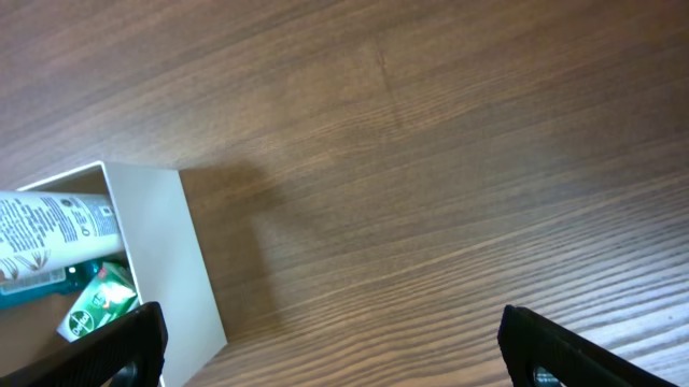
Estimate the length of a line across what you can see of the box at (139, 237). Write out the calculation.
Real size ~ 20.1 cm
Endpoints: (87, 165), (220, 348)
Size in the image = sqrt((220 - 87)**2 + (348 - 165)**2) = 226 px
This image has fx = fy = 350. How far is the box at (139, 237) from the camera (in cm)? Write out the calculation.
Depth = focal length * real size / size in the image = 350 * 20.1 / 226 = 31.1 cm
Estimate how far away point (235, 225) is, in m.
0.354
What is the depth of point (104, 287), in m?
0.335
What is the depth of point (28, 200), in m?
0.230
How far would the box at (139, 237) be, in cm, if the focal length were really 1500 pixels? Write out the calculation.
Depth = focal length * real size / size in the image = 1500 * 20.1 / 226 = 133.4 cm
